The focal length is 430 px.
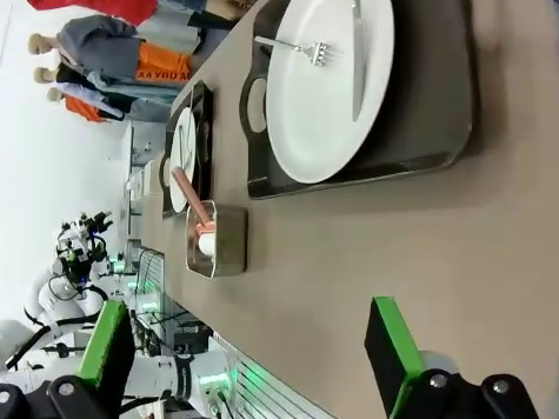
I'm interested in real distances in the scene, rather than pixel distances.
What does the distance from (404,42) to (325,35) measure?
144mm

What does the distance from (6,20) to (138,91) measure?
7.200ft

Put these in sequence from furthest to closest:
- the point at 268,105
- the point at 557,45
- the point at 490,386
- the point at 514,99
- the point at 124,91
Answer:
1. the point at 124,91
2. the point at 268,105
3. the point at 514,99
4. the point at 557,45
5. the point at 490,386

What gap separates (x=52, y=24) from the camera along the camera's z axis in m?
4.122

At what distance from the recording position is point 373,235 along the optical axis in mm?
395

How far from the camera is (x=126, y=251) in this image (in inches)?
168.79

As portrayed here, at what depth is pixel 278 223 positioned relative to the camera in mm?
575

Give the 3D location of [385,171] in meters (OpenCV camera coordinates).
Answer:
(0.095, -0.034, 0.373)

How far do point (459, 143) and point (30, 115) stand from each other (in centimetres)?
480.5

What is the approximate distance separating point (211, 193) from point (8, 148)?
415.2cm

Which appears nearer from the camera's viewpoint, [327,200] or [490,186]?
[490,186]

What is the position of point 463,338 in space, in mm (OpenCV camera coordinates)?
(138, 97, 289)

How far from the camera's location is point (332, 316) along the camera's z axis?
0.447m

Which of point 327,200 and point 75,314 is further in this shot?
point 75,314

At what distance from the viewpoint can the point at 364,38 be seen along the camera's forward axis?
0.396m

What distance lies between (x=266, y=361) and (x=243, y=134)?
1.207 feet

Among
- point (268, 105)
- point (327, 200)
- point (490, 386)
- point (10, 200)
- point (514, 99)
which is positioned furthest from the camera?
point (10, 200)

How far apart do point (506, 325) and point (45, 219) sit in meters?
4.777

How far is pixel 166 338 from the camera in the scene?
215.7 cm

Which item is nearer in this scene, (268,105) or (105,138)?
(268,105)

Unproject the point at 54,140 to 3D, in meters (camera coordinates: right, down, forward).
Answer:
(-2.479, -0.751, 4.211)

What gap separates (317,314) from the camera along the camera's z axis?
0.474 m

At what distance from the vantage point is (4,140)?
12.663 feet
